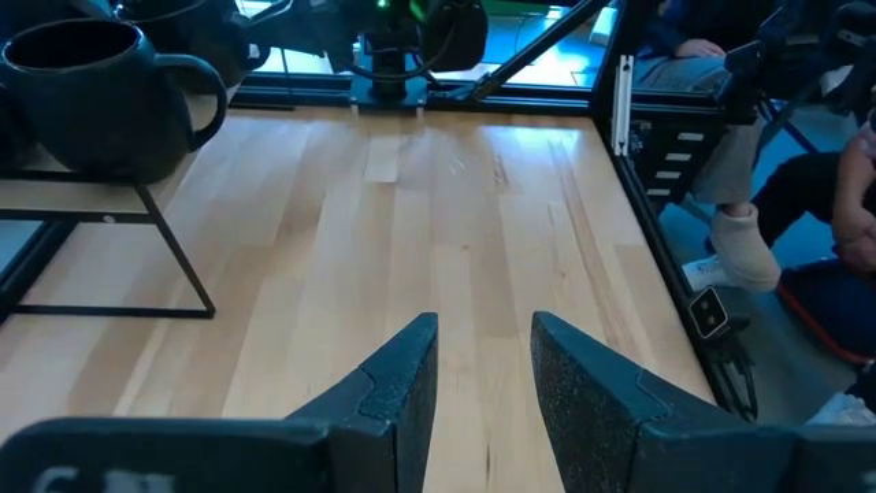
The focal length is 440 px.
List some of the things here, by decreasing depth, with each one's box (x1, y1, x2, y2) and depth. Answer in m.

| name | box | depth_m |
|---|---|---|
| beige shoe | [710, 205, 782, 292] | 1.201 |
| dark ceramic mug | [115, 0, 290, 93] | 0.407 |
| dark ceramic mug | [0, 19, 227, 184] | 0.302 |

